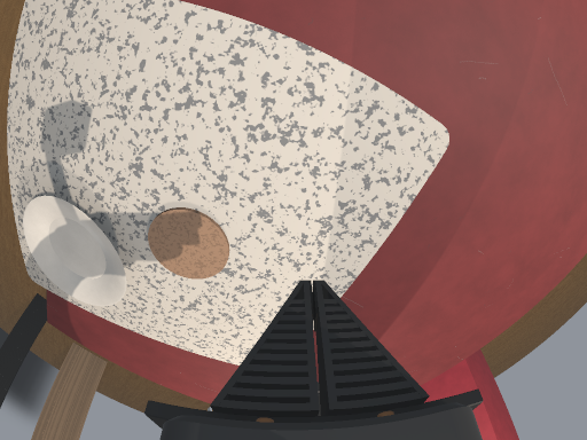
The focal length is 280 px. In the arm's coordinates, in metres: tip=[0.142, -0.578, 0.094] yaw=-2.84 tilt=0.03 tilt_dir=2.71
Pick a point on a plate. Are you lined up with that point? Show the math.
Plate: at (73, 251)
Where the gripper would land: (300, 186)
Gap right in the picture ≈ -0.274 m
Gap up in the picture ≈ -0.076 m
Picture right, in the arm's axes = (cos(yaw), sin(yaw)) = (cos(-2.84), sin(-2.84)) = (-0.955, -0.297)
Picture up, in the arm's axes = (-sin(yaw), cos(yaw)) = (0.297, -0.955)
Move = gap right × picture right + gap up × picture up = -0.274 × (-0.955, -0.297) + (-0.076) × (0.297, -0.955) = (0.239, 0.154) m
Goal = tip + move = (0.142, -0.578) + (0.239, 0.154) = (0.381, -0.424) m
Length of the move = √(0.239² + 0.154²) = 0.284 m
Lined up (within 0.02 m)? 0.284 ≥ 0.02, so no
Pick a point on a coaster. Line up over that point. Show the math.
Coaster: at (188, 243)
Where the gripper would land: (300, 186)
Gap right in the picture ≈ -0.108 m
Gap up in the picture ≈ -0.058 m
Picture right, in the arm's axes = (cos(yaw), sin(yaw)) = (cos(-2.84), sin(-2.84)) = (-0.955, -0.297)
Picture up, in the arm's axes = (-sin(yaw), cos(yaw)) = (0.297, -0.955)
Move = gap right × picture right + gap up × picture up = -0.108 × (-0.955, -0.297) + (-0.058) × (0.297, -0.955) = (0.086, 0.087) m
Goal = tip + move = (0.142, -0.578) + (0.086, 0.087) = (0.228, -0.491) m
Length of the move = √(0.086² + 0.087²) = 0.122 m
Lined up before moving (within 0.02 m)? 0.122 ≥ 0.02, so no
